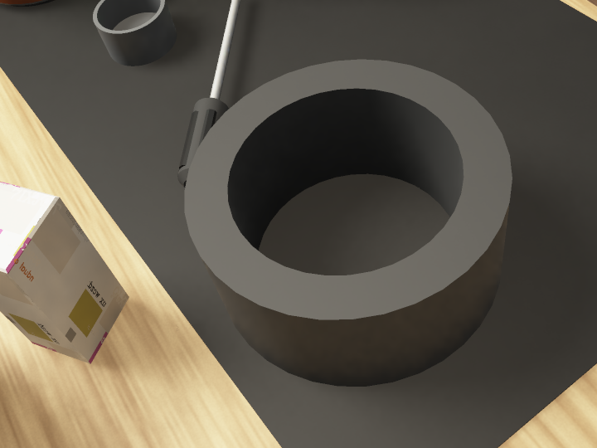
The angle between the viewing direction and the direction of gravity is 36°.
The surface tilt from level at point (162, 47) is 89°.
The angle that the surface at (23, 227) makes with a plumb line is 90°.
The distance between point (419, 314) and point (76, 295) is 11.6 centimetres.
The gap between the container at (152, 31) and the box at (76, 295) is 11.9 centimetres.
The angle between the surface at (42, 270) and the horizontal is 90°.
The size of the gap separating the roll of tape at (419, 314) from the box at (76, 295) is 3.6 centimetres.
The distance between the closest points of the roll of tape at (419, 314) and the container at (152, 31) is 9.8 centimetres.
